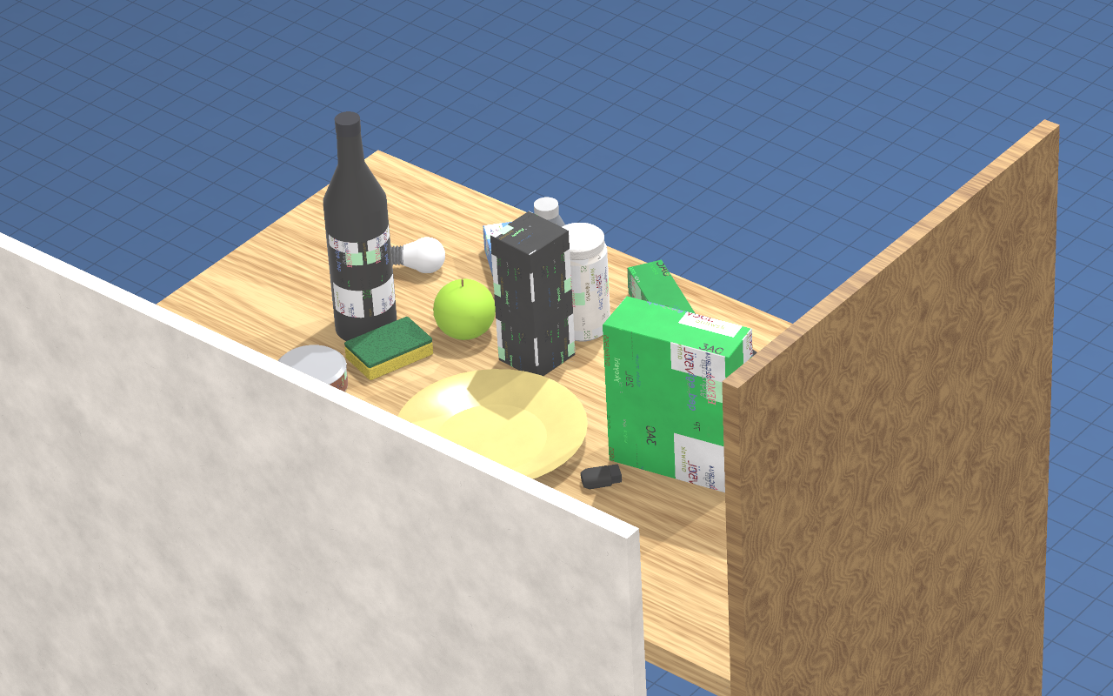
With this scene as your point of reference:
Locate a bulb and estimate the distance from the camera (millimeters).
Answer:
[420,255], 4994 millimeters

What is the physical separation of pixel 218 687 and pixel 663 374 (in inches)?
24.94

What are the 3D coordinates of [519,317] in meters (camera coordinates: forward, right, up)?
(4.798, -0.044, 0.035)

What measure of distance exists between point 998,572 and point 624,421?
48.2 centimetres

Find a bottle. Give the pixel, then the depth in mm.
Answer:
(357, 238), 4816 mm

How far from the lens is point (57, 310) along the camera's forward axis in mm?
4509

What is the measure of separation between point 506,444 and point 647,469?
173 millimetres

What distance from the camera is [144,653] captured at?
15.591 ft

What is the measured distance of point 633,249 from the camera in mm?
6129

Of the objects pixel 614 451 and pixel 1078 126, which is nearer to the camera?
pixel 614 451

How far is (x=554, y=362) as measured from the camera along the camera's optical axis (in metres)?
4.843

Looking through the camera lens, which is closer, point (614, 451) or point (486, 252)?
point (614, 451)

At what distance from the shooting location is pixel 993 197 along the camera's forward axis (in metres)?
4.408

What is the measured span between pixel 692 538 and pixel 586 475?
0.156m

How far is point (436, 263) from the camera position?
4.998 meters

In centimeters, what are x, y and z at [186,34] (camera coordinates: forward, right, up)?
(668.8, -61.0, 51.7)

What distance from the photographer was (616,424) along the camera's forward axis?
4.663 m

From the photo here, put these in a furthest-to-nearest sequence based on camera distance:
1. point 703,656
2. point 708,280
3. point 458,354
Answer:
point 708,280 > point 458,354 > point 703,656

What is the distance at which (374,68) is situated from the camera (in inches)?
258.91
